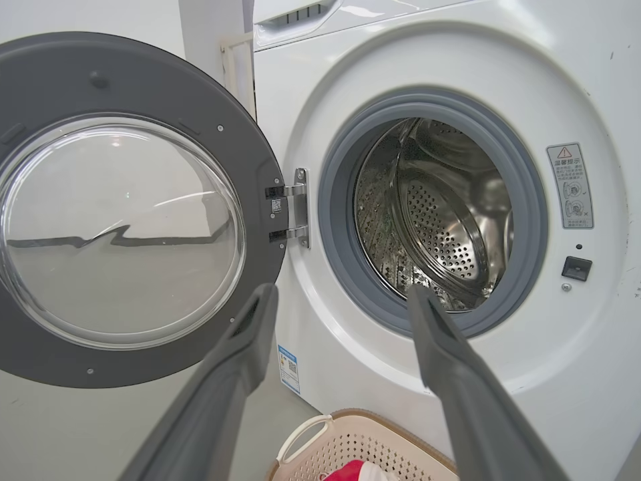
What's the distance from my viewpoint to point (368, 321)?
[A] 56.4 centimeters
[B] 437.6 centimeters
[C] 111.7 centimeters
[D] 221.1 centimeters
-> A
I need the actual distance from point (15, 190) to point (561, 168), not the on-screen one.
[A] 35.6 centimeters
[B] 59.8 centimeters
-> B
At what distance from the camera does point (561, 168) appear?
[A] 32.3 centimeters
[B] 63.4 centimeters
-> A
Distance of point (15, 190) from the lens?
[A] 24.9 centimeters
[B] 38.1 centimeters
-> B
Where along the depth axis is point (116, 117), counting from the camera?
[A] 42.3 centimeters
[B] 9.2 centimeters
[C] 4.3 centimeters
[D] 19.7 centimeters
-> A
